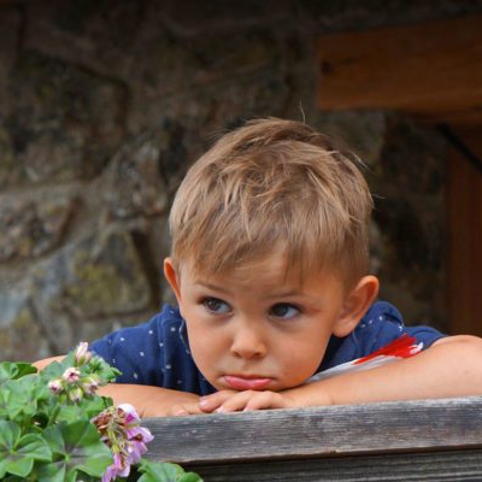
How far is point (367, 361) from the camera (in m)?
2.41
